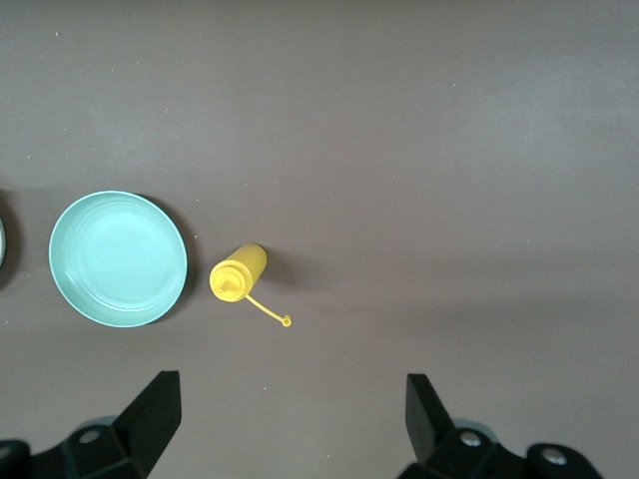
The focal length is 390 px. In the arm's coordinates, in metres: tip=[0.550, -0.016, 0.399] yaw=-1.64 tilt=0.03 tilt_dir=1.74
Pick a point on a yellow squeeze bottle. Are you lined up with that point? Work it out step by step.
Yellow squeeze bottle: pixel (236, 274)
Going straight down, the gripper lands at: (320, 248)
Offset right in the picture ≈ -0.088 m
Offset up in the picture ≈ -0.007 m
Picture right, in the arm's axes = (cos(yaw), sin(yaw)) = (cos(-1.64), sin(-1.64)) = (-0.069, -0.998)
Picture up, in the arm's axes = (-sin(yaw), cos(yaw)) = (0.998, -0.069)
Move = offset right × picture right + offset up × picture up = -0.088 × (-0.069, -0.998) + (-0.007) × (0.998, -0.069) = (-0.001, 0.088) m
New position = tip + move = (0.550, -0.016) + (-0.001, 0.088) = (0.549, 0.072) m
Distance to move = √((-0.001)² + 0.088²) = 0.088 m
Lined up (within 0.02 m)? 0.088 ≥ 0.02, so no
